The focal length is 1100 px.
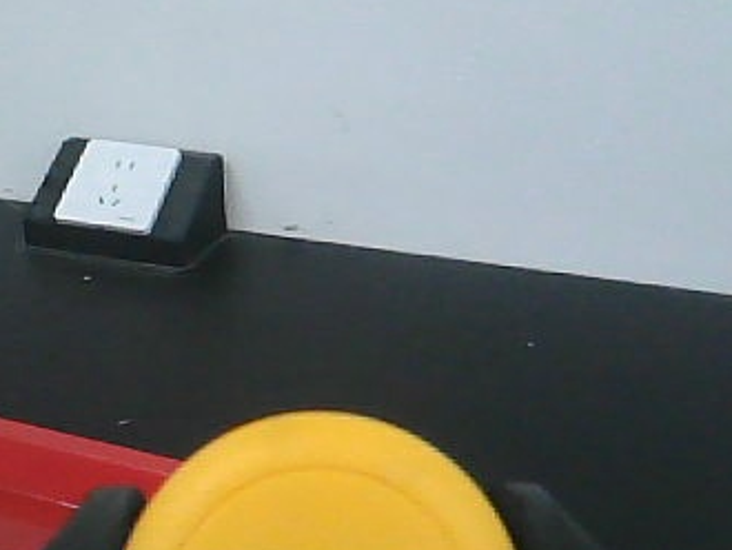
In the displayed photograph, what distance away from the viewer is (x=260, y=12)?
865 mm

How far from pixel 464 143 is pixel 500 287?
0.380 ft

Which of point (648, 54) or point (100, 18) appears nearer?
point (648, 54)

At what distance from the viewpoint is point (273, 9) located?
0.862 m

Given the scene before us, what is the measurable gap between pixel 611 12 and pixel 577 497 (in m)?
0.361

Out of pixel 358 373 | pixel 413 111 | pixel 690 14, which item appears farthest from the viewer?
pixel 413 111

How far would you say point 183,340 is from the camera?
2.515 feet

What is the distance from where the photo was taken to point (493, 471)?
0.635m

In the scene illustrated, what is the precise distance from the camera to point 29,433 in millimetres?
598

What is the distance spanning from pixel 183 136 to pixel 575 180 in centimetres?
32.9

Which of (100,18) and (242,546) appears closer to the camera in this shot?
(242,546)

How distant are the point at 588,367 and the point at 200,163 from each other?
367 mm

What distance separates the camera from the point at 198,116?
920mm

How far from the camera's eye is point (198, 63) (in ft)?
2.952

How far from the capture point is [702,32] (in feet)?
2.566

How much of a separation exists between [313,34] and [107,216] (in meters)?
0.221

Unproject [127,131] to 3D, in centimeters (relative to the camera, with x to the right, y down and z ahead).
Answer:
(-20.6, -12.4, 94.6)

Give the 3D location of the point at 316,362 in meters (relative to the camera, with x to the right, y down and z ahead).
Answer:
(-0.034, 0.060, 0.741)

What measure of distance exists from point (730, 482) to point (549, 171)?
30.5cm

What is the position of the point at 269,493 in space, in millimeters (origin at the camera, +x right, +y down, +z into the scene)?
(-9, 20, 99)

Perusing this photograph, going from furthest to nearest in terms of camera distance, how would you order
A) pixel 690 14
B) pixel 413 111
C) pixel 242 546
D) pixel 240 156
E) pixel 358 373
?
pixel 240 156 > pixel 413 111 > pixel 690 14 > pixel 358 373 > pixel 242 546

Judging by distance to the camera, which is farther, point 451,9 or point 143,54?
point 143,54

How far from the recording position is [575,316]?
813mm
